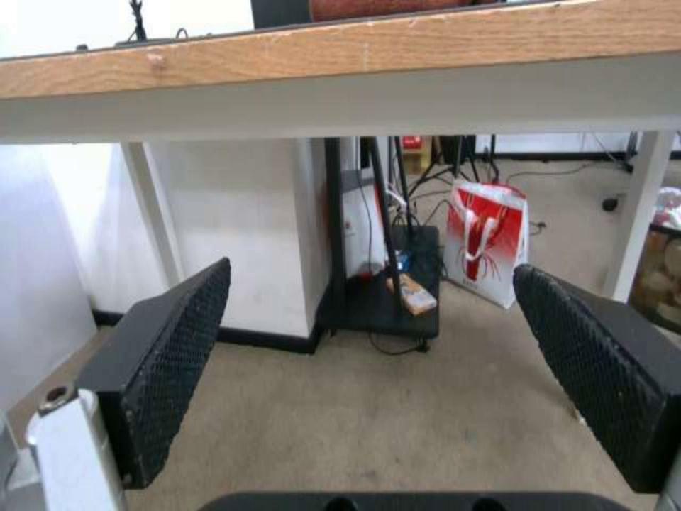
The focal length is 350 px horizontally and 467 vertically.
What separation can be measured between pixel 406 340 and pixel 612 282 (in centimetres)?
59.7

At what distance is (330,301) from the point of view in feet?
4.164

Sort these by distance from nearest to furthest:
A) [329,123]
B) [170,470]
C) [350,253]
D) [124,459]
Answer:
[124,459] → [329,123] → [170,470] → [350,253]

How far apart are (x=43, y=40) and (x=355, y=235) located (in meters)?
1.074

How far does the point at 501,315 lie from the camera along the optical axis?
124.2cm

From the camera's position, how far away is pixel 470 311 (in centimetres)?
127.5

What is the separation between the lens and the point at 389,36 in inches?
8.15

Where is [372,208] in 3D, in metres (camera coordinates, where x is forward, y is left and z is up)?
(1.231, -0.112, 0.130)

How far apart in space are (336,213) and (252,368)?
19.00 inches

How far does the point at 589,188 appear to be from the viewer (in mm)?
2185

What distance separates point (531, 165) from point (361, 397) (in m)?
2.309

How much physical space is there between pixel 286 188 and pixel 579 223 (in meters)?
1.670

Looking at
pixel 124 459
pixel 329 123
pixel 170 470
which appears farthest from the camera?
pixel 170 470

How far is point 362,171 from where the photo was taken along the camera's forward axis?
46.90 inches

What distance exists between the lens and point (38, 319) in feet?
3.850

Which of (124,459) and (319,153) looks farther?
(319,153)

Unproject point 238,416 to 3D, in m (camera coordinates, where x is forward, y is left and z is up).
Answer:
(1.026, 0.302, -0.355)

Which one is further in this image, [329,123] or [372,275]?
[372,275]

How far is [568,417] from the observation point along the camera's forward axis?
35.70 inches

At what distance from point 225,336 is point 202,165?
18.64 inches

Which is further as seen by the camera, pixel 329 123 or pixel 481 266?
pixel 481 266

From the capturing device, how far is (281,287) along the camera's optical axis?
1139mm

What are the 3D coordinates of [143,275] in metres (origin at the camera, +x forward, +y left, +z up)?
(1.264, 0.721, -0.049)
